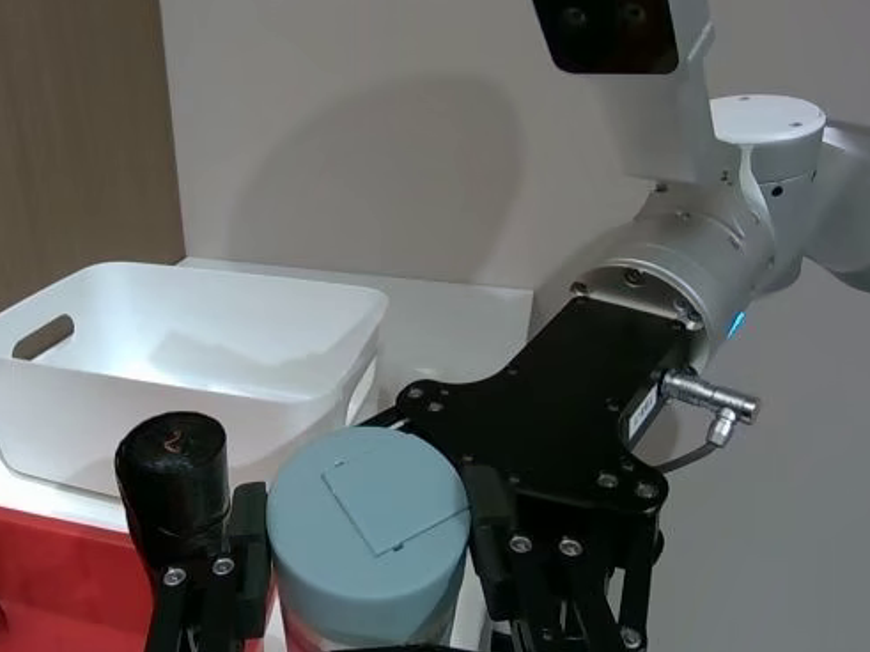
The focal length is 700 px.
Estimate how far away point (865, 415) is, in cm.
83.4
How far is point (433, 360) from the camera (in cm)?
72.2
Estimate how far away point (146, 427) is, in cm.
31.8
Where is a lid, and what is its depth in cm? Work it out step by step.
Position in the image: (364, 518)
Edge pixels: (271, 543), (467, 531)
Apparent size = sqrt((467 - 271)**2 + (543 - 531)**2) = 196 px
True size ~ 4.6 cm
Depth = focal length * true size / apparent size = 700 * 4.6 / 196 = 16.4 cm
